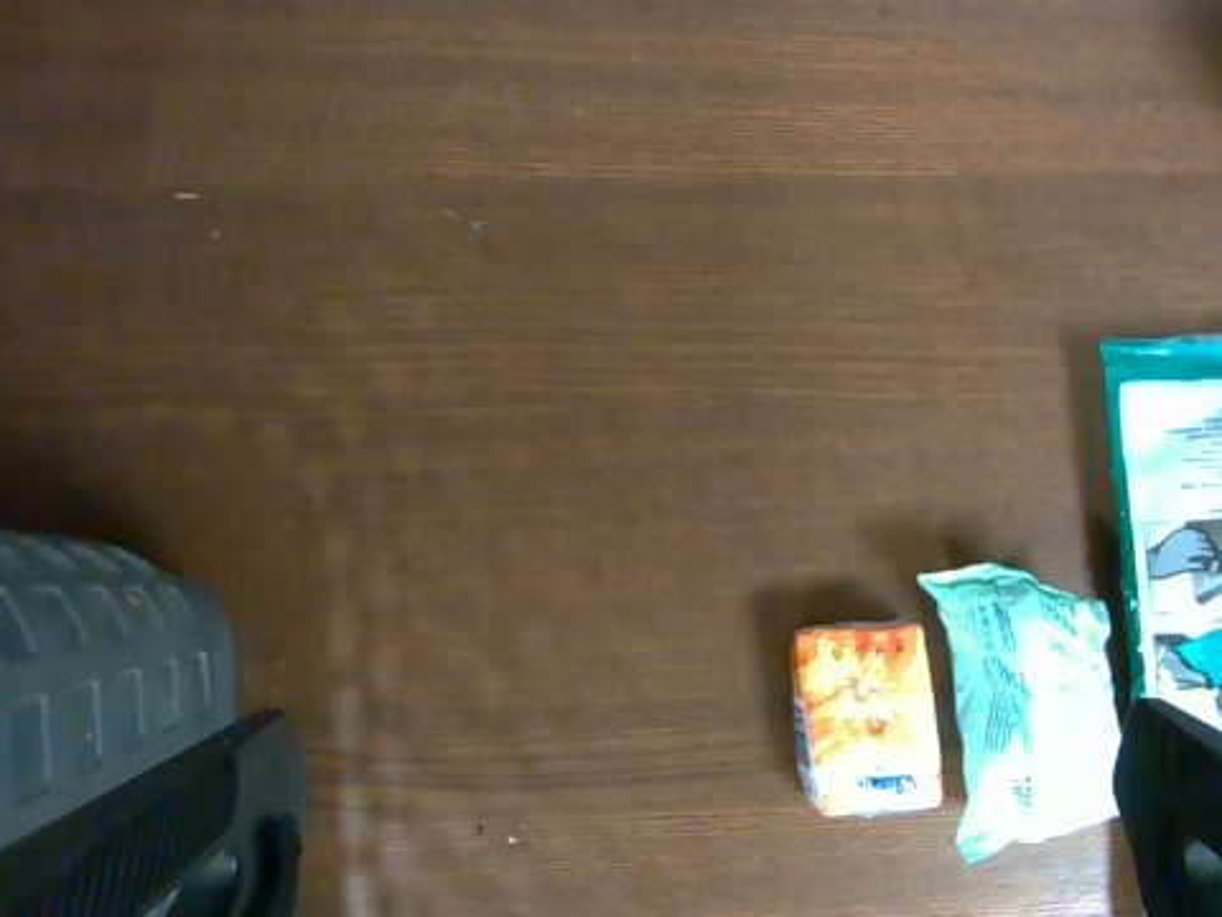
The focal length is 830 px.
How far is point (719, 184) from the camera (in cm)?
37.5
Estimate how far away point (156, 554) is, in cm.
35.0
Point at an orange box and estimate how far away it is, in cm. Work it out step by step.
Location: (861, 683)
Endpoints: (856, 625), (874, 813)
Size in pixels = √((874 − 856)² + (813 − 625)²) = 189 px
Physical size ≈ 7.7 cm
Distance = focal length × physical size / size in pixels = 830 × 7.7 / 189 = 33.8 cm
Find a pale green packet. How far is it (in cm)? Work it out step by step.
Location: (1027, 632)
Endpoints: (1009, 568), (1048, 835)
Size in pixels = √((1048 − 1009)² + (835 − 568)²) = 270 px
Physical size ≈ 11.1 cm
Distance = focal length × physical size / size in pixels = 830 × 11.1 / 270 = 34.1 cm
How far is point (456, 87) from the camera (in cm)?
37.2
